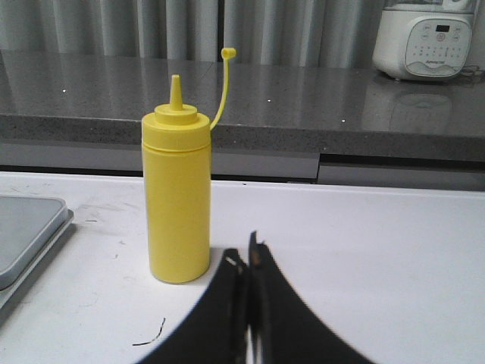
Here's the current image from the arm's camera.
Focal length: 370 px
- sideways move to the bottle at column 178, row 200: Left by 60 millimetres
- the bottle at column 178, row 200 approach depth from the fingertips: 208 millimetres
